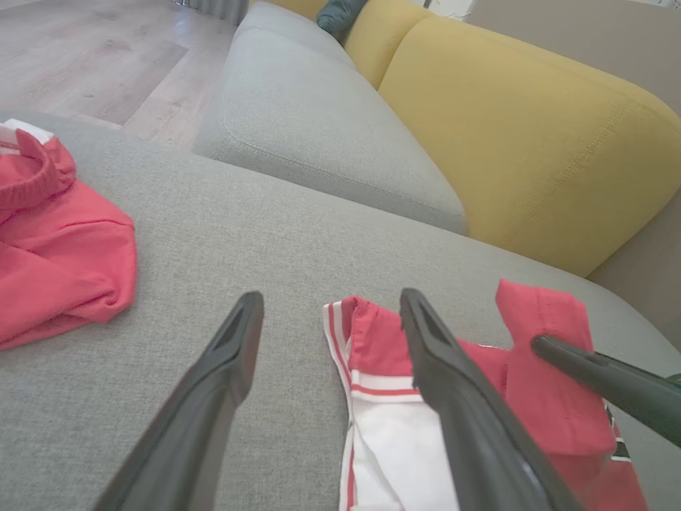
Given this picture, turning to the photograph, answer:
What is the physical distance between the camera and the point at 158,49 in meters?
1.801

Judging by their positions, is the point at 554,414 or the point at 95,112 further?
the point at 95,112

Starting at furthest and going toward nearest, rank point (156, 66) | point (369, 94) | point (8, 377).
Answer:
point (156, 66), point (369, 94), point (8, 377)

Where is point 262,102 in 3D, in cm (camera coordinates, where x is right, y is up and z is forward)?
(-15.2, 29.7, 67.8)

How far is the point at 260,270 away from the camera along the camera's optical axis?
10.96 inches

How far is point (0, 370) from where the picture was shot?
0.156 m

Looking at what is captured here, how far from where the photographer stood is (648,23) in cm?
87.0

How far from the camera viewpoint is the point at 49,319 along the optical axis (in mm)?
177

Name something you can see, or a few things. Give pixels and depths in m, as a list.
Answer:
- yellow backrest (536,142): 0.705 m

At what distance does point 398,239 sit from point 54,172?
33.2cm

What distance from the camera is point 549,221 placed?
0.699 m

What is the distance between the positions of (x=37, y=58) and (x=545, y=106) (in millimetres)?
1635

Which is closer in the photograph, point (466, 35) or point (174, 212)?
point (174, 212)

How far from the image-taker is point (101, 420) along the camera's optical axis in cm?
16.0

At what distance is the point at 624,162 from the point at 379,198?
1.474 ft

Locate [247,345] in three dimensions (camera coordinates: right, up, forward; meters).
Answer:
(-0.023, -0.023, 0.086)

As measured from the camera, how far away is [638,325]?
56.1 centimetres

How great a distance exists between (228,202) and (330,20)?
7.314 ft
